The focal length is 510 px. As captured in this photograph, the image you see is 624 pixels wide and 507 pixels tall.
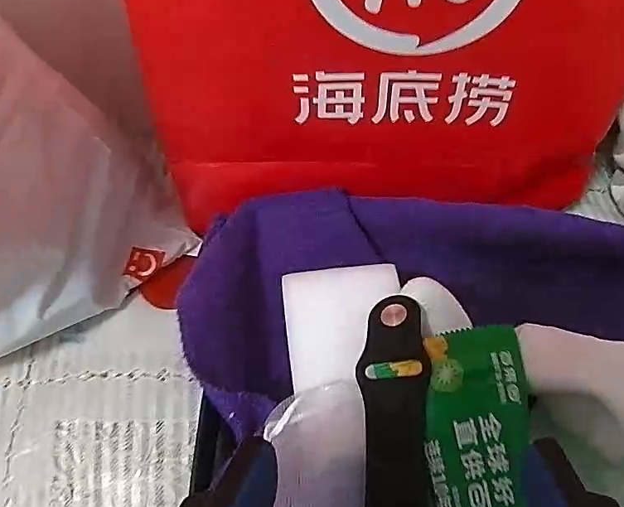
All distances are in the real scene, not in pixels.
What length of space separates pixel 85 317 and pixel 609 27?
0.915ft

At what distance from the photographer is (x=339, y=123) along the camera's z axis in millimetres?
224

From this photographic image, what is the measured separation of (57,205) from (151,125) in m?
0.068

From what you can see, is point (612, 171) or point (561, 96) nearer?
point (561, 96)

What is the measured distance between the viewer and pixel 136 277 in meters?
0.259

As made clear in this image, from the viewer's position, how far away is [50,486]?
198mm

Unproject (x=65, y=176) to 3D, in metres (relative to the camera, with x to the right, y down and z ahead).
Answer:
(-0.112, -0.037, 0.209)

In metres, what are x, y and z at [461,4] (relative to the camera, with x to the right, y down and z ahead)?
(0.053, -0.099, 0.175)

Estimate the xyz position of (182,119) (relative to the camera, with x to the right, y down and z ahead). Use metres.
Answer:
(-0.060, -0.062, 0.224)

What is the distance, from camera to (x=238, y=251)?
0.755ft

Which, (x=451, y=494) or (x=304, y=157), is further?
(x=304, y=157)

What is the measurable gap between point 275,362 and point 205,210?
0.330ft

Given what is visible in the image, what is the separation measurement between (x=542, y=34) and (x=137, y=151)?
206 millimetres

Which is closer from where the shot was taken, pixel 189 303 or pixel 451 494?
pixel 451 494

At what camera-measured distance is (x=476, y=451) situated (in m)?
0.159

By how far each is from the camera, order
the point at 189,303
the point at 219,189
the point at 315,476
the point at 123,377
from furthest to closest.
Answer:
1. the point at 219,189
2. the point at 123,377
3. the point at 189,303
4. the point at 315,476

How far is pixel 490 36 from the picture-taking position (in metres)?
0.185

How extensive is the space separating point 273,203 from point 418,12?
11.3 cm

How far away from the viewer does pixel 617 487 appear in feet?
0.493

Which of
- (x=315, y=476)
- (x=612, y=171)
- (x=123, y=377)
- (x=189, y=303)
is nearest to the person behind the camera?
(x=315, y=476)

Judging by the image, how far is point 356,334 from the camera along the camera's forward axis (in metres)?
0.199

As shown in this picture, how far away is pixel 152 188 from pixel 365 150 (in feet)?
0.401

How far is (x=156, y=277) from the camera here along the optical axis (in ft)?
0.878
